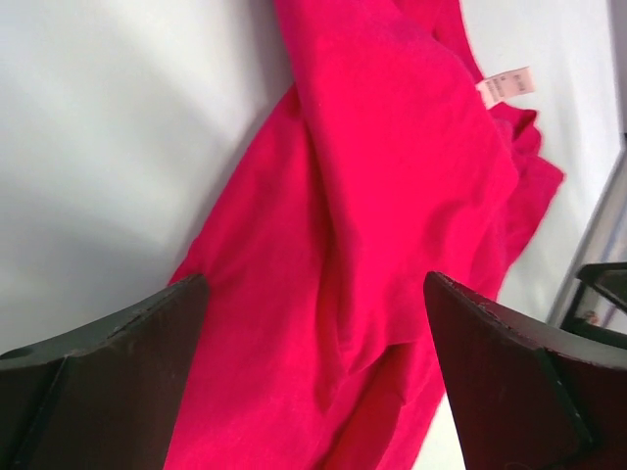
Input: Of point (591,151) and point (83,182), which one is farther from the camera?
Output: Point (591,151), by depth.
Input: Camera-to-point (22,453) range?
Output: Depth: 2.5 inches.
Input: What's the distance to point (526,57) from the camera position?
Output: Somewhere near 11.7 inches.
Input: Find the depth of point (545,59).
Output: 12.6 inches, roughly.
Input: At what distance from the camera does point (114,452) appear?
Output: Somewhere near 3.3 inches.
